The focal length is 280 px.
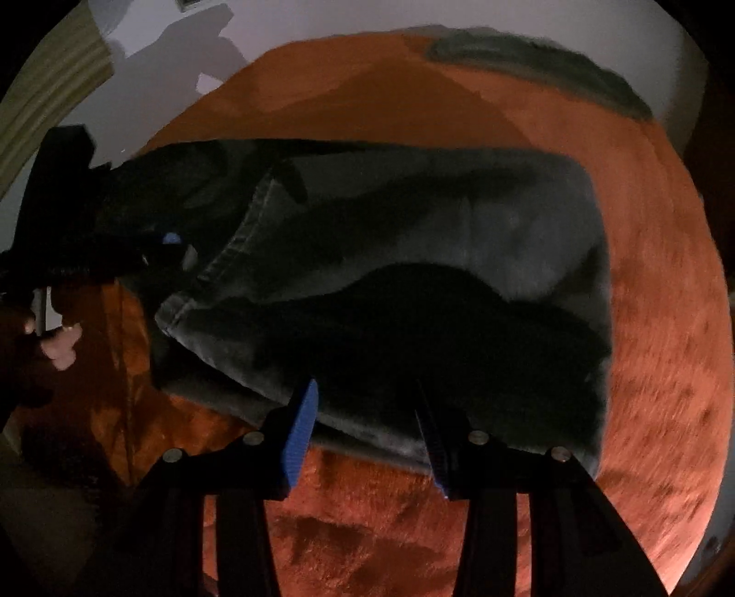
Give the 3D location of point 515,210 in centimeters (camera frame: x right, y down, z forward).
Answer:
(9.2, -6.1, 15.1)

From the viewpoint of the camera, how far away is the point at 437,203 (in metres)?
0.162

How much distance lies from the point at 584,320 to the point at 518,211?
7.7 centimetres

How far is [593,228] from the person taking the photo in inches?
5.42

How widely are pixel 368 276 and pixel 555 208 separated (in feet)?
0.431

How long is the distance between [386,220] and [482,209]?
0.197ft

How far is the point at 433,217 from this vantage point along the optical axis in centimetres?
16.0

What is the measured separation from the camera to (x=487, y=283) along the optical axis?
0.486 ft

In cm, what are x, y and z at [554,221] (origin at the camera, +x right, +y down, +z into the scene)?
(11.8, -5.5, 14.4)

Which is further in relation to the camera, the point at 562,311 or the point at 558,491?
the point at 562,311

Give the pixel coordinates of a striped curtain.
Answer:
[50, 92]

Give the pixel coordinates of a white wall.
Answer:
(174, 55)

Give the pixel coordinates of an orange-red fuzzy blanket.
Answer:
(653,322)

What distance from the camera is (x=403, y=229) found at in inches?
6.38

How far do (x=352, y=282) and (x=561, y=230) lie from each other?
13.6 centimetres

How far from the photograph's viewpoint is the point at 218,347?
0.147 meters

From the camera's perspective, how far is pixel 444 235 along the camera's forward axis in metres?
0.157

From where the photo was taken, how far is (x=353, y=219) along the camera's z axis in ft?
0.564

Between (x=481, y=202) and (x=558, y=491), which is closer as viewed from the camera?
(x=558, y=491)
